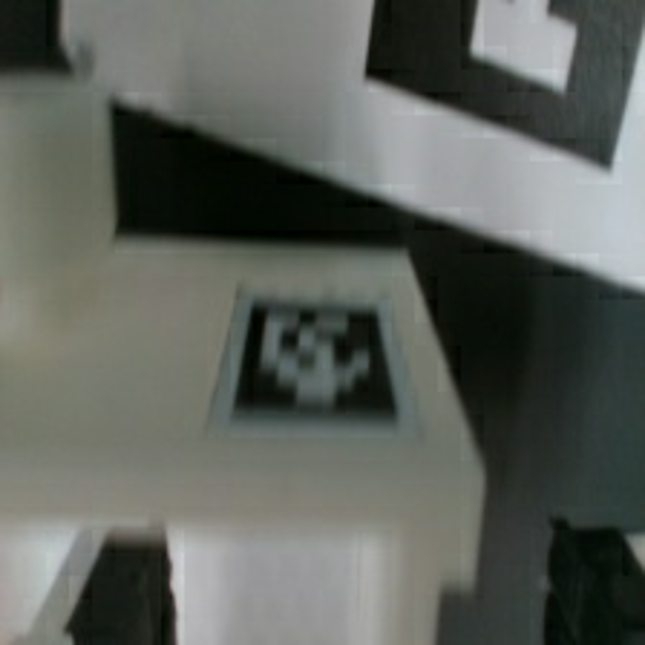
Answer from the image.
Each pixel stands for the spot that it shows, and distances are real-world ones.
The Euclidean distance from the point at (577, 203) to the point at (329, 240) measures 4.8 cm.
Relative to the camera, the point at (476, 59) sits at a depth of 8.3 cm.
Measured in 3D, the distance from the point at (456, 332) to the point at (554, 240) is 2.1 cm.
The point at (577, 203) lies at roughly 8.9 cm from the camera.
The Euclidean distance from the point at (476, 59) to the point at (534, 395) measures 4.2 cm.
